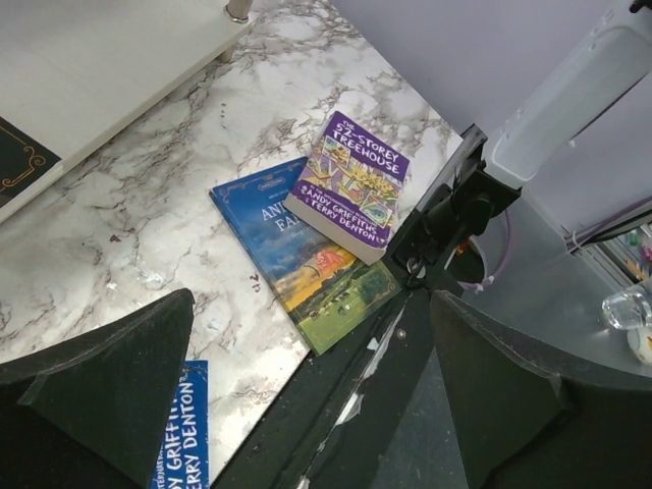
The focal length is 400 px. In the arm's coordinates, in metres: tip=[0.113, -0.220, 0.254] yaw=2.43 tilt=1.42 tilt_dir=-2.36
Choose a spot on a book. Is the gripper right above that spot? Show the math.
Book: at (324, 287)
Spot straight below the gripper: (192, 393)
Error right in the picture ≈ 0.126 m
Error up in the picture ≈ 0.127 m
Picture right, in the arm's axes = (cos(yaw), sin(yaw)) = (cos(2.43), sin(2.43)) = (-0.757, 0.653)
Picture up, in the arm's axes = (-sin(yaw), cos(yaw)) = (-0.653, -0.757)
Move = error right × picture right + error up × picture up = 0.126 × (-0.757, 0.653) + 0.127 × (-0.653, -0.757) = (-0.178, -0.014) m
New position = tip + move = (0.113, -0.220) + (-0.178, -0.014) = (-0.065, -0.234) m
Distance to move = √((-0.178)² + (-0.014)²) = 0.179 m
Lined up (within 0.02 m)? 0.179 ≥ 0.02, so no
